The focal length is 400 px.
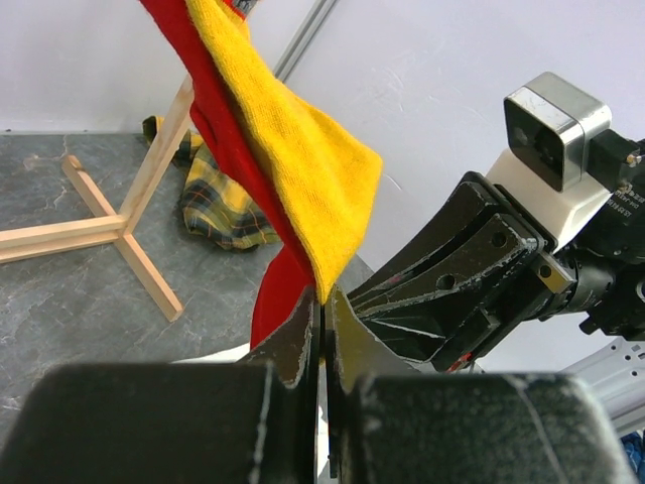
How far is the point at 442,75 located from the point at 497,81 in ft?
0.336

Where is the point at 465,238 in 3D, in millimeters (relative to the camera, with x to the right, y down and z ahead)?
(72, -3, 207)

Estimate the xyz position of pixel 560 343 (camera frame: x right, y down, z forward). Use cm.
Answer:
(47.9, 20.5, 80.4)

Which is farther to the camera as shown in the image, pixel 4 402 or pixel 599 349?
pixel 599 349

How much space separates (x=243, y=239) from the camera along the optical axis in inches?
23.61

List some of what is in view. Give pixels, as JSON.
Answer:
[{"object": "red sock", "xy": [217, 110]}]

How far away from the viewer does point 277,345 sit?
88 mm

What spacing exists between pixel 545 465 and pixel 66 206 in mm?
592

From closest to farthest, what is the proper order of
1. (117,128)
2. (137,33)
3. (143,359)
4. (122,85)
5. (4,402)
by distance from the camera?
(4,402)
(143,359)
(137,33)
(122,85)
(117,128)

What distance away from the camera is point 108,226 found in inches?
18.51

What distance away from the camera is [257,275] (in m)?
0.637

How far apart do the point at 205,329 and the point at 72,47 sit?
0.419 metres

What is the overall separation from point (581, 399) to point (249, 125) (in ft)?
0.385

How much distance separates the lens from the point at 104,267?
0.474 m

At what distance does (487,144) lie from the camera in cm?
76.1

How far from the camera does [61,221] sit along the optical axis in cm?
48.2

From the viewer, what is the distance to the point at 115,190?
0.571m

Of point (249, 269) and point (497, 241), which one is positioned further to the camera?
point (249, 269)
